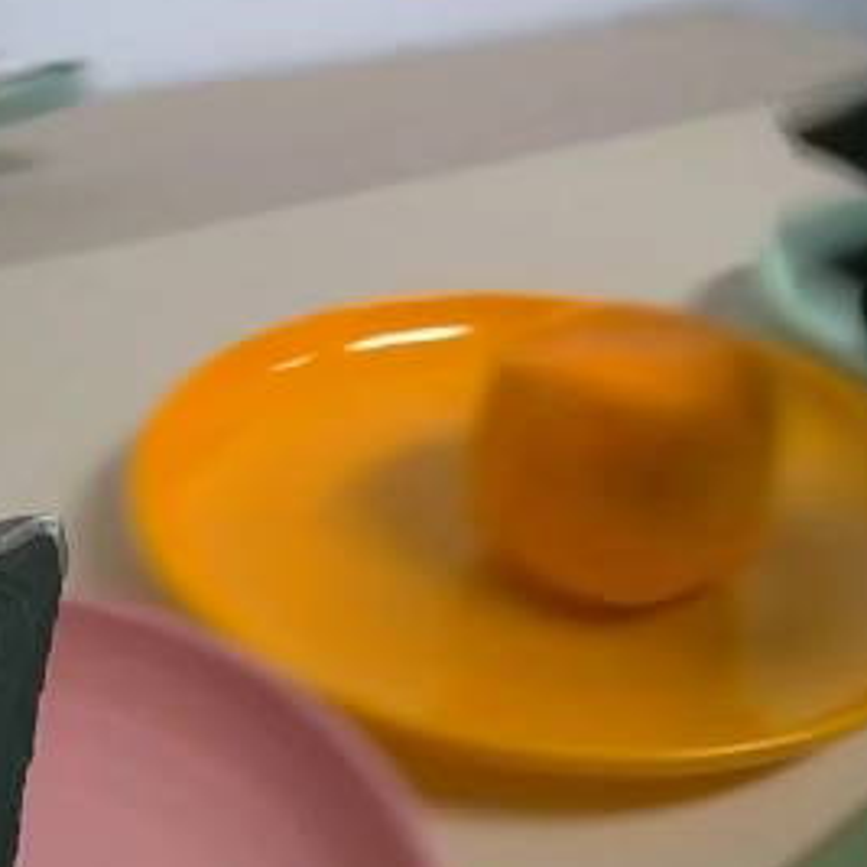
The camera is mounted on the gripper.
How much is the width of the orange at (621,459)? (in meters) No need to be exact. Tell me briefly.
Edge to edge, the orange at (621,459) spans 0.07 m.
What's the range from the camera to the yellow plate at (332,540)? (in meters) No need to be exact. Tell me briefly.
The estimated depth of the yellow plate at (332,540) from the camera is 0.30 m.
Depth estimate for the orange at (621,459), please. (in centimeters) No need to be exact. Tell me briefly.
The z-distance from the camera to the orange at (621,459) is 26 cm.
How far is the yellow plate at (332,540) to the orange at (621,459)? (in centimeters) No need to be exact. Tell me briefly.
Between the yellow plate at (332,540) and the orange at (621,459), the distance is 8 cm.
